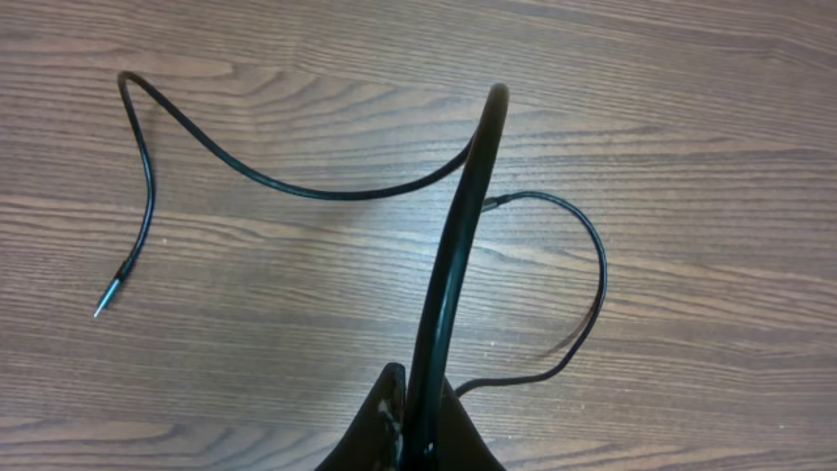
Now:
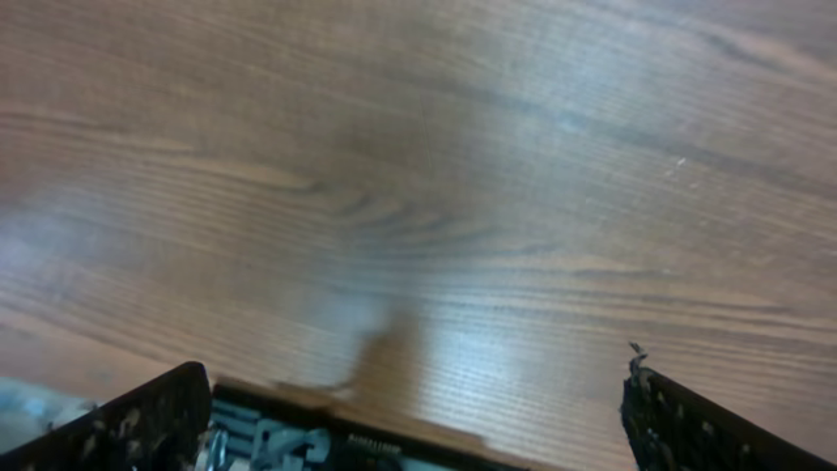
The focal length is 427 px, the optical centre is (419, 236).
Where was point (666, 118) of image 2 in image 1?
[471, 312]
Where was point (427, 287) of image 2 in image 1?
out of view
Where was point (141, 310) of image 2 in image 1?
out of view
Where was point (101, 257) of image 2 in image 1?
out of view
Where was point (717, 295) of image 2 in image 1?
[557, 446]
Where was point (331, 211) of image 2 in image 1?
[193, 452]
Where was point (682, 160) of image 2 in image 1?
[492, 341]
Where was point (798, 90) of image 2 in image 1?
[555, 276]
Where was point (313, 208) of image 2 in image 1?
[173, 453]
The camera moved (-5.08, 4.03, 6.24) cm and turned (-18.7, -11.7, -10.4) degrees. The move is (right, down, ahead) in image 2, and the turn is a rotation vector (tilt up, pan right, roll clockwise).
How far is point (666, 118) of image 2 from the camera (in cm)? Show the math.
Same point in image 1: (471, 312)
Lens distortion: small
With the camera's turn undone = (471, 312) rotated by (18.7, 11.7, 10.4) degrees = (560, 189)
Disparity in x = 560 - 666 = -106 px
Pixels from centre = 560 - 419 = 141 px
Depth = (focal length × move right - pixels from centre × move ahead) / disparity = (427 × (-5.08) - 141 × 6.24) / (-106) = (-2169.16 - 879.84) / (-106) = -3049 / (-106) = 28.8 cm
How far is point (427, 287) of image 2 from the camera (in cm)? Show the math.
Same point in image 1: out of view, so can't triangulate
Depth by eye ≈ 33.3 cm
